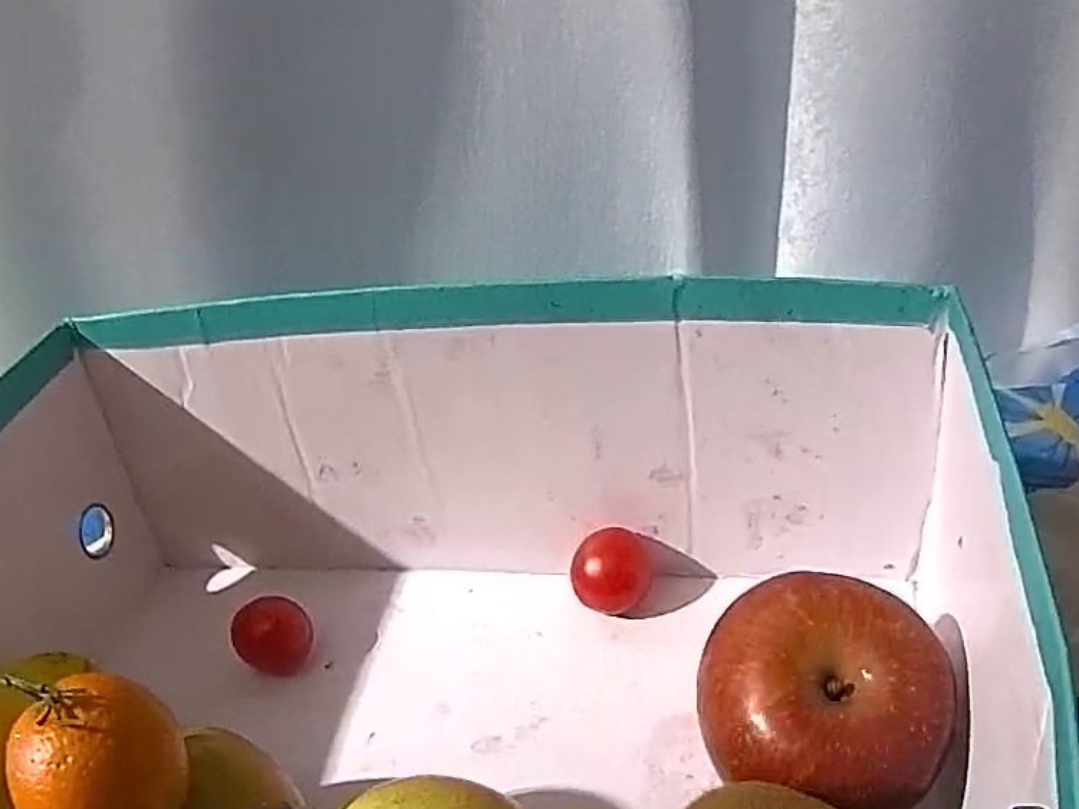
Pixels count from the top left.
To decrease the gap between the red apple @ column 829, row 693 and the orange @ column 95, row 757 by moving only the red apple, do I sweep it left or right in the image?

Left

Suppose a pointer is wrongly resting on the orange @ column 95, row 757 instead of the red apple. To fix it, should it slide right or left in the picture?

Right

